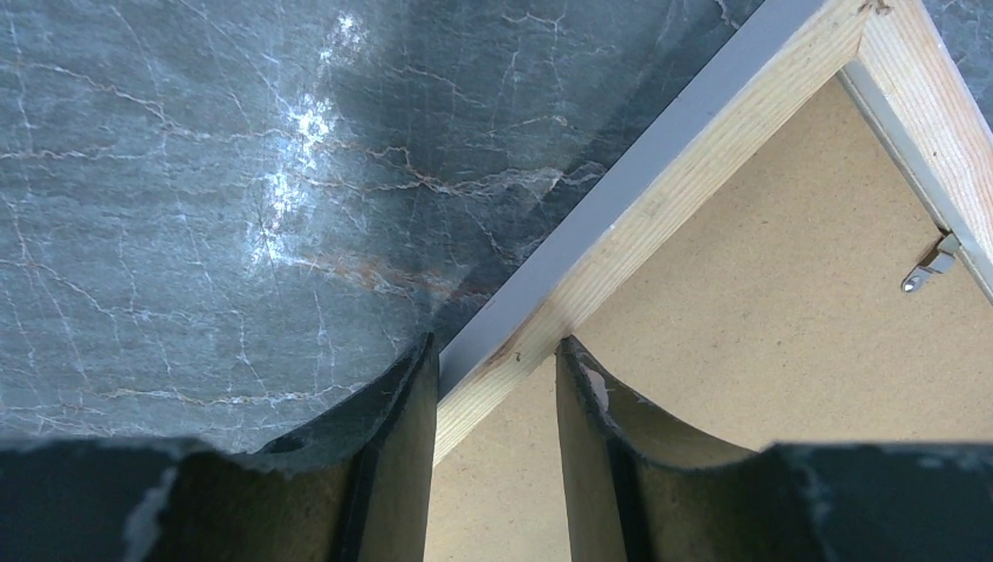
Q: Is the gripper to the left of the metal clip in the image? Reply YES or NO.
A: YES.
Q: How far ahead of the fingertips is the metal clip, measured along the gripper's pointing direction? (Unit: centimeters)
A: 2.1 cm.
